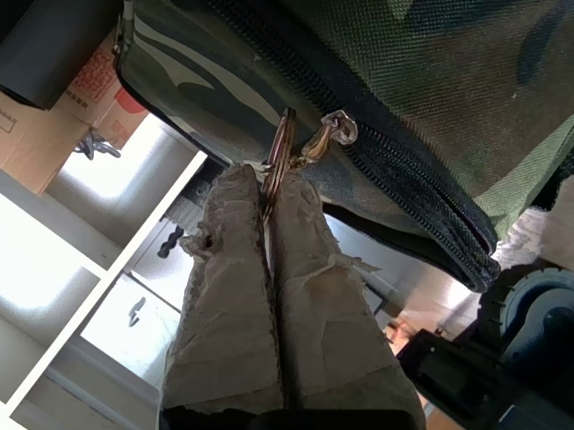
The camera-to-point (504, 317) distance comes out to 66.4 centimeters.
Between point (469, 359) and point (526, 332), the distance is 8.0 centimeters.
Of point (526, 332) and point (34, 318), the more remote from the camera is point (34, 318).
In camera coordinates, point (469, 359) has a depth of 68.6 centimeters.
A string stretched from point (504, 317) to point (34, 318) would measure 87.9 centimeters.
